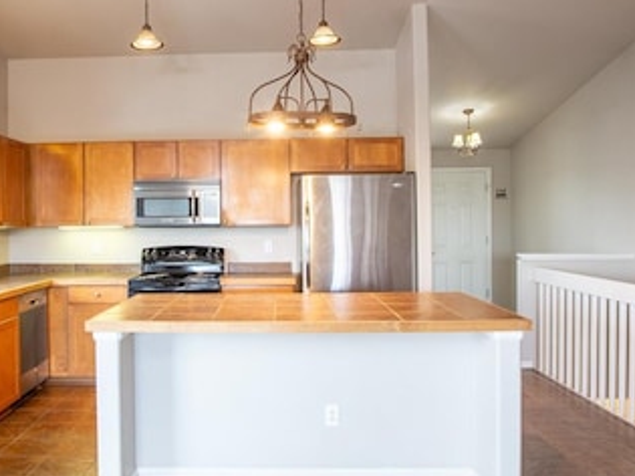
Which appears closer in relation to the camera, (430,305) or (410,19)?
(430,305)

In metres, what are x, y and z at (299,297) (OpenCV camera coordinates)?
(-0.12, 0.33, 3.26)

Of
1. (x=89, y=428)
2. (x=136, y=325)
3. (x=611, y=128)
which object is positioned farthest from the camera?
(x=611, y=128)

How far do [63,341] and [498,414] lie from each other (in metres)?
3.41

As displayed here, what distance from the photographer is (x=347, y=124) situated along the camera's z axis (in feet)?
9.32

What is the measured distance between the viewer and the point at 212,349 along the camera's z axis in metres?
2.98

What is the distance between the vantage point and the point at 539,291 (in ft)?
17.0

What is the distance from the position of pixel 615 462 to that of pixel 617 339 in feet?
3.69

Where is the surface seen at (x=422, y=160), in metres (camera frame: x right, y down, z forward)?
(0.80, -0.62, 4.66)

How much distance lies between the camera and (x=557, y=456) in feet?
11.4

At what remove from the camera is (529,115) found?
23.4 ft

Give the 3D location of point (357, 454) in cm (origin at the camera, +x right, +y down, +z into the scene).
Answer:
(19, 111, 307)

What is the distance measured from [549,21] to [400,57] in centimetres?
121

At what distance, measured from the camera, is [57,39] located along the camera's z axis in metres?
4.75

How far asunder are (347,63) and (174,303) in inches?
128

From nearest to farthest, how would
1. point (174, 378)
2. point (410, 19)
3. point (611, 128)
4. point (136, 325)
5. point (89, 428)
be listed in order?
point (136, 325) < point (174, 378) < point (89, 428) < point (410, 19) < point (611, 128)

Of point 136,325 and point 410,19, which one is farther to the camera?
point 410,19

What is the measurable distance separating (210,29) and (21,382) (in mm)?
3189

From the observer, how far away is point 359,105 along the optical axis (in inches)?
212

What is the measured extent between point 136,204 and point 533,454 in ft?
11.2

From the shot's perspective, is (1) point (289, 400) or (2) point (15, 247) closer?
(1) point (289, 400)

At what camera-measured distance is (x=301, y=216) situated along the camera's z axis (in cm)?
466

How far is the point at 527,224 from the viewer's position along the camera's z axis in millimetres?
7882
